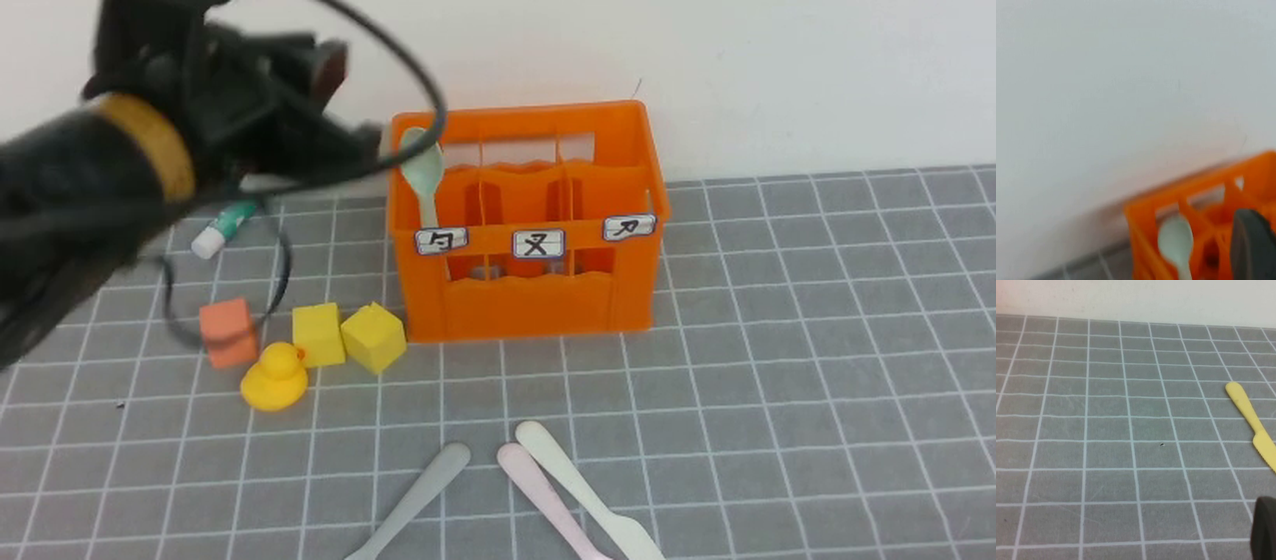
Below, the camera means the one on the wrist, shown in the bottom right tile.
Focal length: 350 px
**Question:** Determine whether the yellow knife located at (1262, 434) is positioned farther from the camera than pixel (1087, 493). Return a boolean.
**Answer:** True

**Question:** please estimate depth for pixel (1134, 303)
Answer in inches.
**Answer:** 23.7 in

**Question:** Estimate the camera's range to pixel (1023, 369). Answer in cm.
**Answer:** 47.6 cm

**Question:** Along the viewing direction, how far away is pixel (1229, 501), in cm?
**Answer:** 34.8 cm

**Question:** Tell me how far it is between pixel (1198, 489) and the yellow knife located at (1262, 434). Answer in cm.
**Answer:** 12.3 cm

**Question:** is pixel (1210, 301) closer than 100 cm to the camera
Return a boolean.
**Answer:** True

